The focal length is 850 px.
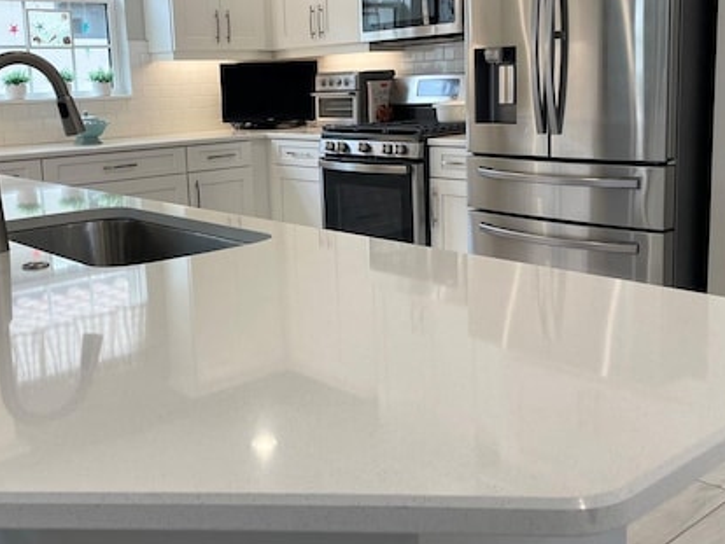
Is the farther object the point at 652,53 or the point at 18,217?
the point at 652,53

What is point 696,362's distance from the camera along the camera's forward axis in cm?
88

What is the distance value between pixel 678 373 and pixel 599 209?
2368 mm

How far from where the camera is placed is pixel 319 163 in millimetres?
4646

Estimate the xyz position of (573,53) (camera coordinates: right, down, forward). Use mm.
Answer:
(766, -797, 3065)

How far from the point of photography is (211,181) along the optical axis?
15.9 feet

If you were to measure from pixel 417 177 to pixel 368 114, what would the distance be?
880 millimetres

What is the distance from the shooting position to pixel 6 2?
4.61m

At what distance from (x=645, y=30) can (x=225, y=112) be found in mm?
3043

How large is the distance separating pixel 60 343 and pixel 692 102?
2607 mm

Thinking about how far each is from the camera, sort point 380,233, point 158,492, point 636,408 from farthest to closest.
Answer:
point 380,233 → point 636,408 → point 158,492

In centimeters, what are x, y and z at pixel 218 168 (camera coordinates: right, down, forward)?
(-84, -60, 486)

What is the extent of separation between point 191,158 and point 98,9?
3.76ft

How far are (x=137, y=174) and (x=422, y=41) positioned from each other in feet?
5.52

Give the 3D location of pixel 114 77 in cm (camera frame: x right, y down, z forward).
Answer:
(-152, -119, 506)

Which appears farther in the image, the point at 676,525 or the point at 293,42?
the point at 293,42

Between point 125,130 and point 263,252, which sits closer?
point 263,252

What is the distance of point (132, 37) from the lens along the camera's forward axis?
16.5 ft

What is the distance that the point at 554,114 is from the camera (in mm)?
3169

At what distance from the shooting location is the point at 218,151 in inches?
191

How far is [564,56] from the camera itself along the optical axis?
3088 millimetres

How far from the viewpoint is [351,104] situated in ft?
16.0

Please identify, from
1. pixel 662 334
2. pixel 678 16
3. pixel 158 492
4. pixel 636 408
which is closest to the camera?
pixel 158 492
